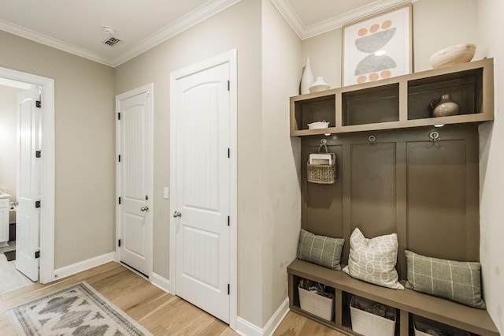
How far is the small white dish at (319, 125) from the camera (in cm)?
201.8
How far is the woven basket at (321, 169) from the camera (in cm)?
212.3
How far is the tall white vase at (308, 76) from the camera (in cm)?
224.2
